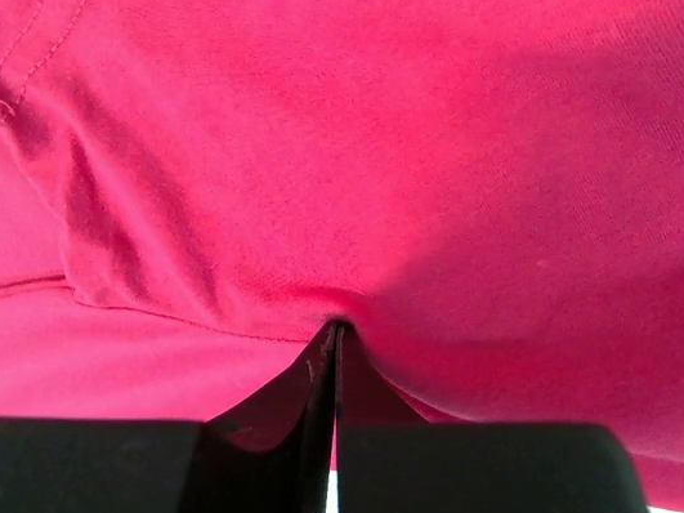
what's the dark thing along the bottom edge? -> It's the pair of gripper jaws, tapering to tips that meet near the center.
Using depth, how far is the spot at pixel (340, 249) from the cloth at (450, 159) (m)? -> Measured in 3D, the distance from the spot at pixel (340, 249) to the cloth at (450, 159) is 0.04 m.
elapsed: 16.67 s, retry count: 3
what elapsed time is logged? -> 16.67 s
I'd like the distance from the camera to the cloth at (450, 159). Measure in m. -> The z-distance from the camera to the cloth at (450, 159) is 0.11 m.
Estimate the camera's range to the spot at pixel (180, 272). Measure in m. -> Relative to the camera, the spot at pixel (180, 272) sits at a depth of 0.15 m.
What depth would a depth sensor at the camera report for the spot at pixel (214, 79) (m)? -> The distance between the lens and the spot at pixel (214, 79) is 0.12 m.
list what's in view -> pinkish-red fabric, dark gripper jaws
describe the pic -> A dark two-jaw gripper with its tips together against a bright pinkish-red piece of fabric with seams and folds.
